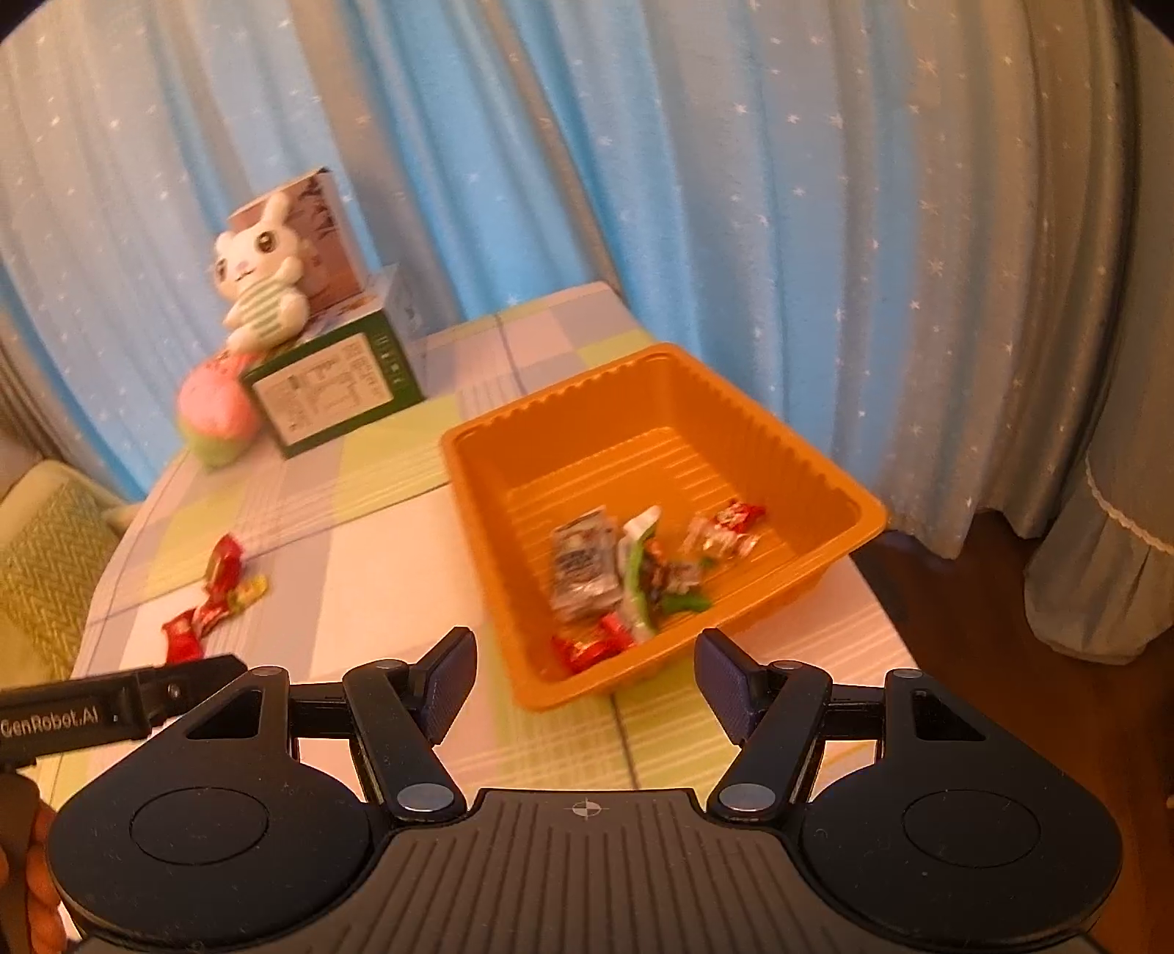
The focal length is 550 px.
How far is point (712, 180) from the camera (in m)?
0.718
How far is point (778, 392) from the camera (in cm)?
95.0
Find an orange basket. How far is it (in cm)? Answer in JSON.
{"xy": [646, 428], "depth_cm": 47.9}
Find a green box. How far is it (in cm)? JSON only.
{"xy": [352, 369], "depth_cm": 58.5}
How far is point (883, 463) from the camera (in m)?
1.111
